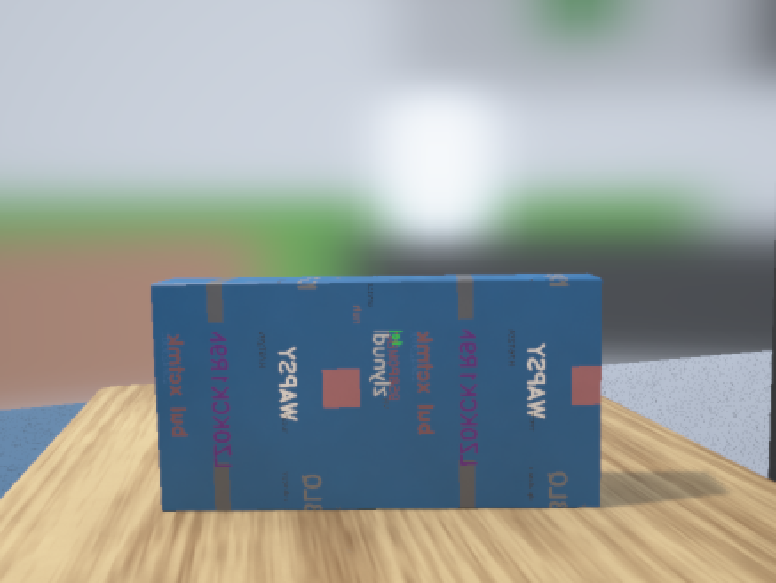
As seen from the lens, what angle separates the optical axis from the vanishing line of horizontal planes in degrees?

5

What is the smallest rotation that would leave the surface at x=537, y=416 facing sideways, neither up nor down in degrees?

0

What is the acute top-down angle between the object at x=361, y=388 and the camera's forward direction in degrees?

87

